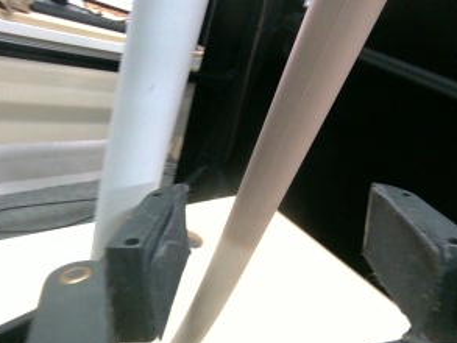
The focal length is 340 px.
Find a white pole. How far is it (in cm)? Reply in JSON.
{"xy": [166, 21], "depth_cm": 8.5}
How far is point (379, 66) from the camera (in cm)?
117.0
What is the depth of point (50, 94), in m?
1.302
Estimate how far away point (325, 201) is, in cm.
139.9
